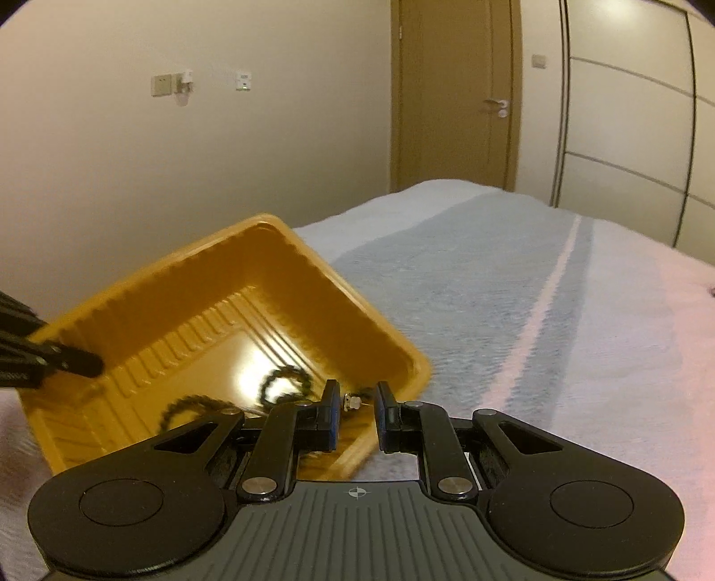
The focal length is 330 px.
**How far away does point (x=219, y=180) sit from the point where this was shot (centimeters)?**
~134.6 cm

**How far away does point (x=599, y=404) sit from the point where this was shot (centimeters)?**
~27.4 cm

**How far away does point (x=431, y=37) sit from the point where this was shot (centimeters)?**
~166.1 cm

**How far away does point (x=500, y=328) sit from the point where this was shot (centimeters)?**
~39.1 cm

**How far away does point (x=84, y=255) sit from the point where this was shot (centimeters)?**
~97.1 cm

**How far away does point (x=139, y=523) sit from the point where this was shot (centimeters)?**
~4.0 cm

